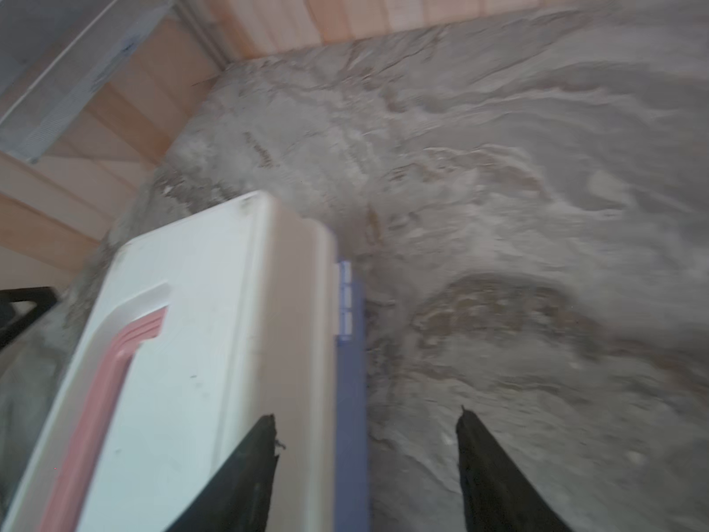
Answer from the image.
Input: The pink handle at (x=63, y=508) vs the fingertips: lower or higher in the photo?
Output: Lower.
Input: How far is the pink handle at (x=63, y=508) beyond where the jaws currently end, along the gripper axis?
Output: 2.6 cm.
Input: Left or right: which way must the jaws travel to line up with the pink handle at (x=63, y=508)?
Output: Left.
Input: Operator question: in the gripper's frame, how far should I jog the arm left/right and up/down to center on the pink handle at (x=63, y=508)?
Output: 15.9 cm to the left / 9.6 cm down.
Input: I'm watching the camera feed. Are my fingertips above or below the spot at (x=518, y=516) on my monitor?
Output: Above.
